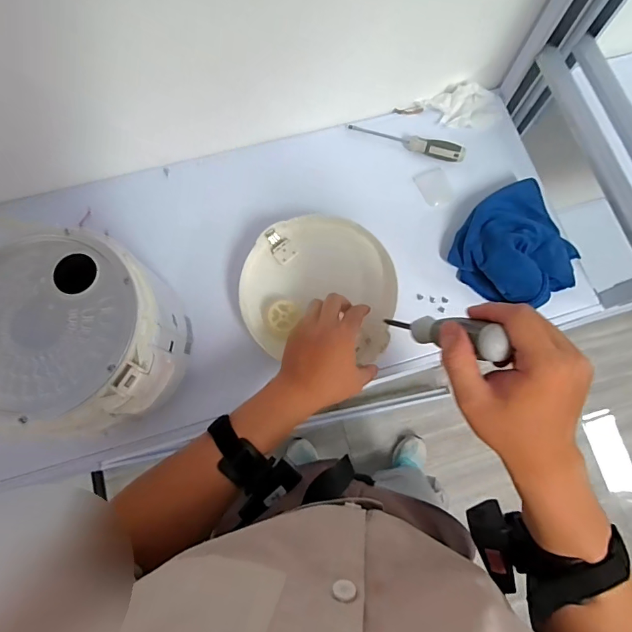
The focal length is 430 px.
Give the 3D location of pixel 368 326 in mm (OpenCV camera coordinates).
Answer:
(70, 13, 564)

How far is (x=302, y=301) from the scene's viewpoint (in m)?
0.582

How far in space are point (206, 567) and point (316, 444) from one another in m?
1.228

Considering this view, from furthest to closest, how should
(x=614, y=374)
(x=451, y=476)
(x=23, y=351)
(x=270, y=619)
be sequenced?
(x=614, y=374)
(x=451, y=476)
(x=23, y=351)
(x=270, y=619)

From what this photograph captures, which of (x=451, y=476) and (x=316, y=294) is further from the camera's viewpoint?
(x=451, y=476)

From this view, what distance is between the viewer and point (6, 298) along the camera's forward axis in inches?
16.44

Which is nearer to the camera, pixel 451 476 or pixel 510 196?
pixel 510 196

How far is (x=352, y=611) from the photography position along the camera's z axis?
0.274 meters

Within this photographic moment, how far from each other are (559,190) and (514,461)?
4.146ft

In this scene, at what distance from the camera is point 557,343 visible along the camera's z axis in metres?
0.284

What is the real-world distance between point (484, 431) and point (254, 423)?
225mm

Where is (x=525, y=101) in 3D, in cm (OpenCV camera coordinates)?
(36.8, -37.6, 72.1)

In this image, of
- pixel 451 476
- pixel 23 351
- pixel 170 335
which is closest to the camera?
pixel 23 351

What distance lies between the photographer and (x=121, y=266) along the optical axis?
16.25 inches

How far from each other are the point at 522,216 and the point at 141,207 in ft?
1.842

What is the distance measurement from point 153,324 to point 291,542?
0.773 ft

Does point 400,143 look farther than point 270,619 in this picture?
Yes

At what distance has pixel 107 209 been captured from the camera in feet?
2.078

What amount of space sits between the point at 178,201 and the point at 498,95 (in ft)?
1.860

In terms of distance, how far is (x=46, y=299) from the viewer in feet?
1.368

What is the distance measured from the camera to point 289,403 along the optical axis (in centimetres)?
44.9

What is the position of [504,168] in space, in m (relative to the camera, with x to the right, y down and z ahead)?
(0.295, -0.231, 0.649)

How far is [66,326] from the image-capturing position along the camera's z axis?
41.3cm
